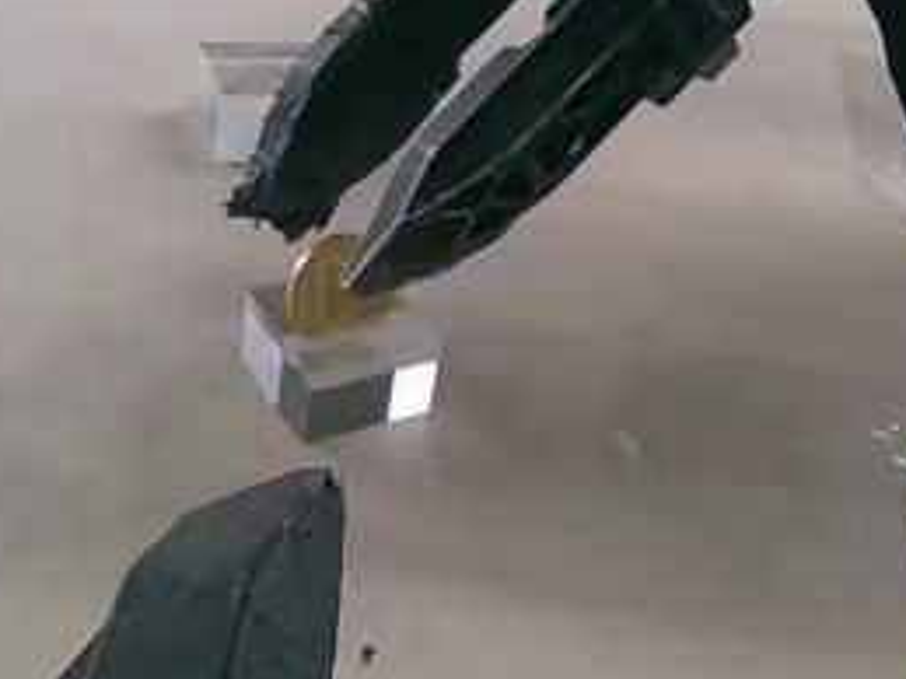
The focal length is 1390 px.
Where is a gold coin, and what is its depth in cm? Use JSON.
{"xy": [316, 299], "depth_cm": 25.2}
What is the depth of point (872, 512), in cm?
26.5
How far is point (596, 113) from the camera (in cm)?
24.0
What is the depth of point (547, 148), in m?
0.238
